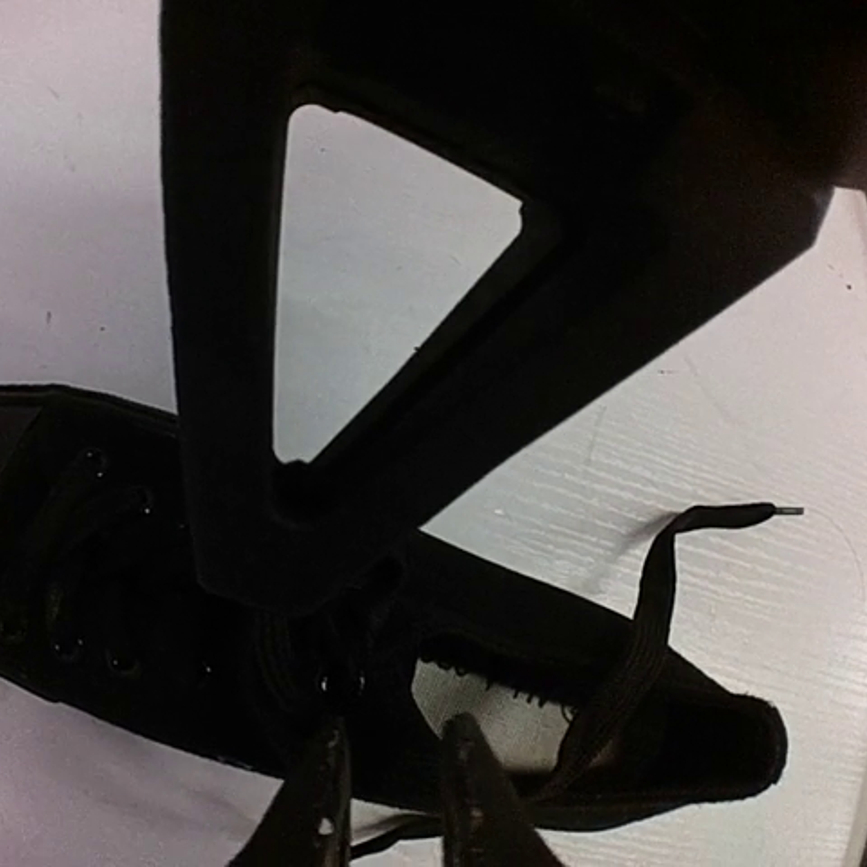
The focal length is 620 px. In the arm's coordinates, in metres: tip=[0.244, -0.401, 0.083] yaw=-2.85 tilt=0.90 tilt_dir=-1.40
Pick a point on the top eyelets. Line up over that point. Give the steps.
Top eyelets: pixel (326, 685)
Going straight down, the gripper lands at: (390, 727)
Error right in the picture ≈ -0.013 m
Error up in the picture ≈ 0.008 m
Picture right, in the arm's axes = (cos(yaw), sin(yaw)) = (cos(-2.85), sin(-2.85)) = (-0.958, -0.287)
Picture up, in the arm's axes = (-sin(yaw), cos(yaw)) = (0.287, -0.958)
Move = error right * picture right + error up * picture up = -0.013 * (-0.958, -0.287) + 0.008 * (0.287, -0.958) = (0.015, -0.004) m
New position = tip + move = (0.244, -0.401) + (0.015, -0.004) = (0.259, -0.405) m
Length of the move = sqrt(0.015^2 + (-0.004)^2) = 0.016 m
Lined up before the move (within 0.02 m)? 0.016 < 0.02, so yes
